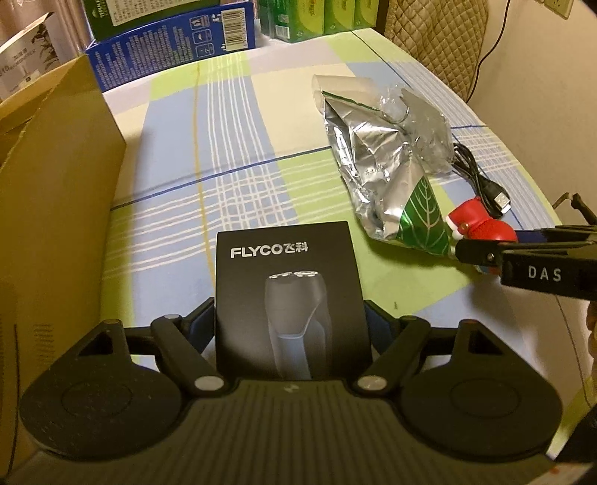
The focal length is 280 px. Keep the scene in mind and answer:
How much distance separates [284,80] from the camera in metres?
0.328

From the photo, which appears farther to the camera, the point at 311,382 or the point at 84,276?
the point at 84,276

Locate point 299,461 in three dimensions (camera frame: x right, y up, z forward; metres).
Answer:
(0.001, -0.040, 0.038)

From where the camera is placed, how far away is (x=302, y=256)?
0.490ft

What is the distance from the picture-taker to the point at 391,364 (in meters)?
0.068

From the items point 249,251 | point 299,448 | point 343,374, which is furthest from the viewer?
point 249,251

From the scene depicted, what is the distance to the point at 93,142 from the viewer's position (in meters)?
0.195

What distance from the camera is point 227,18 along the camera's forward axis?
31.9 cm

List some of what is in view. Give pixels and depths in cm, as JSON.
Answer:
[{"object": "black shaver box", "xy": [289, 295], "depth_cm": 13.8}, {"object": "tablecloth", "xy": [239, 123], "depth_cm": 28.3}, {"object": "cardboard carton", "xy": [56, 209], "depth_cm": 14.0}]

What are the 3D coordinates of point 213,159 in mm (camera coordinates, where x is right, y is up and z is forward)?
(-75, 75, 257)

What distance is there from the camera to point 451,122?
0.299 metres

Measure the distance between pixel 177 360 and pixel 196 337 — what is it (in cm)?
4.4

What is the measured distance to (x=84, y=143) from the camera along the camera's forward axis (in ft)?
0.588

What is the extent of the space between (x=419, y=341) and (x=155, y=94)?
41.1 centimetres

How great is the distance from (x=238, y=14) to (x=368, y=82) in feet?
0.762

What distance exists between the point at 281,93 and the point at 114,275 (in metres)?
0.275

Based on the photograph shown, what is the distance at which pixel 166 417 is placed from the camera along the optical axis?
0.149 ft

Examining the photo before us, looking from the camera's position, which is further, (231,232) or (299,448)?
(231,232)
